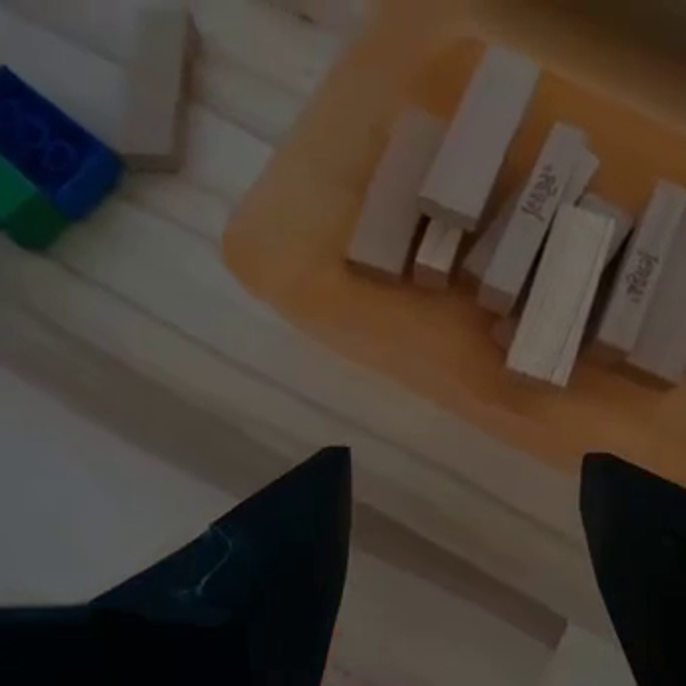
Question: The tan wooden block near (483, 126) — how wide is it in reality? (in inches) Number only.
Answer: 1.0

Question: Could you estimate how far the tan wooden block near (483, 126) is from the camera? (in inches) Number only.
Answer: 10.1

